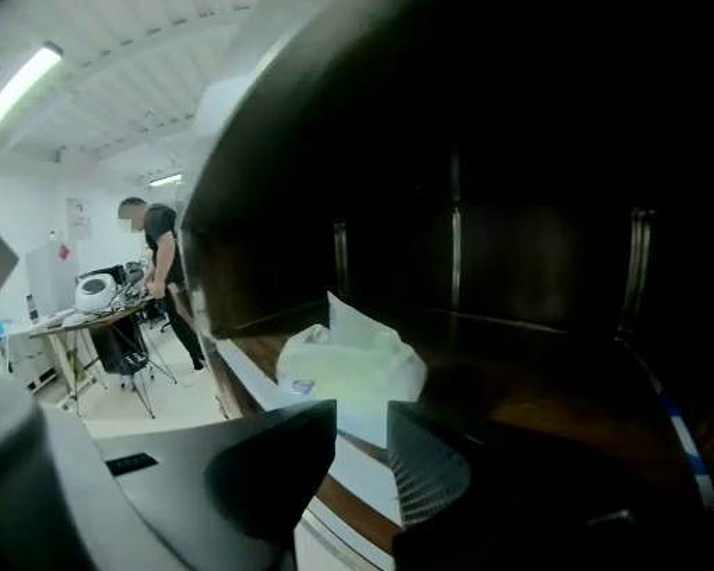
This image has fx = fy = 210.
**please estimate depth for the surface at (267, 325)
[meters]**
~0.426 m

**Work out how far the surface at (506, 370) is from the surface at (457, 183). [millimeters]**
~317 mm

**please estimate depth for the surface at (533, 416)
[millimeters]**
~140 mm

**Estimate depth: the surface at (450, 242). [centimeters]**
~38.4 cm

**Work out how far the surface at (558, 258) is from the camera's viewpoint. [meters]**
~0.252 m

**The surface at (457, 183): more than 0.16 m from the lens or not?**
yep

